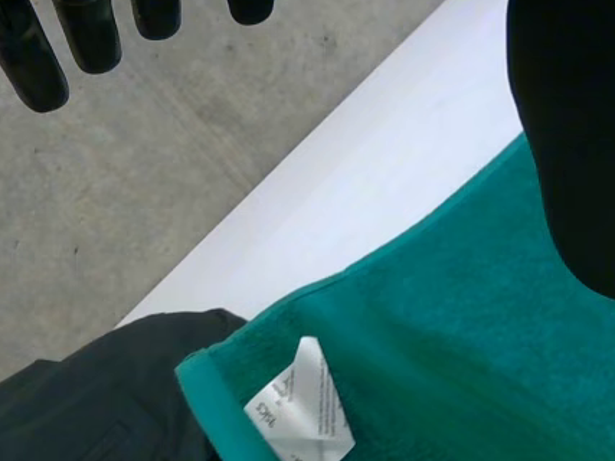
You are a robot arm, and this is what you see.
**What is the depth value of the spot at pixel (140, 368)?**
35.4 cm

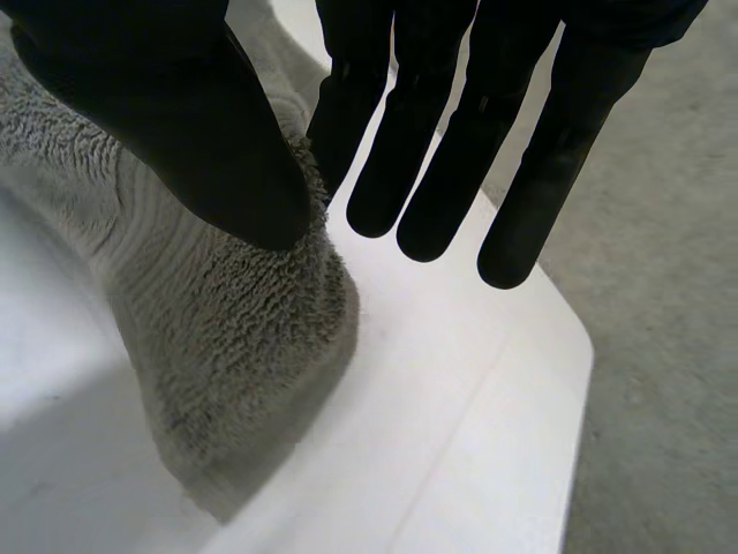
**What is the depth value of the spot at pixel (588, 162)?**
57.2 cm

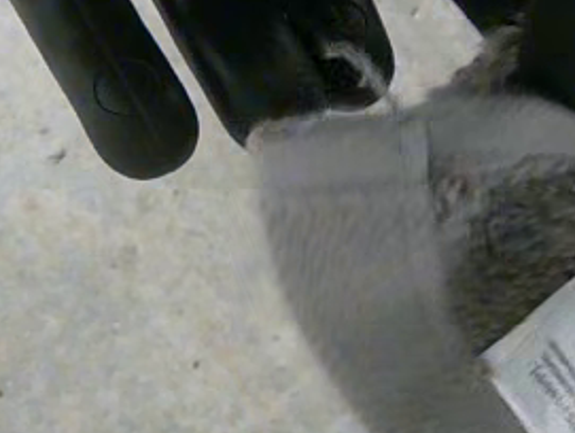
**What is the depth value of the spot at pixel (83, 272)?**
57.4 cm

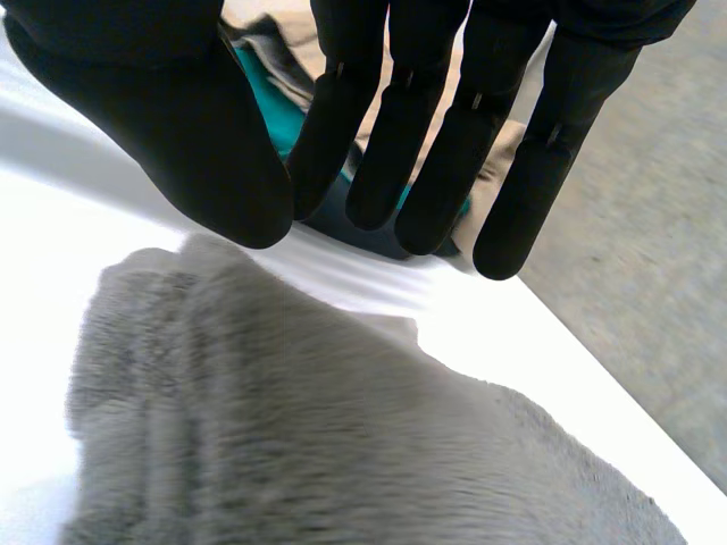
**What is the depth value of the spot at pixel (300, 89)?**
42.7 cm

